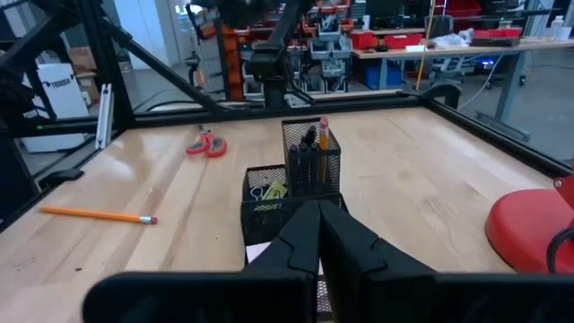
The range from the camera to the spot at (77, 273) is 286 mm.
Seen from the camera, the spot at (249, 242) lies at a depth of 297 mm.
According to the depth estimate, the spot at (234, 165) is 475 mm from the camera.
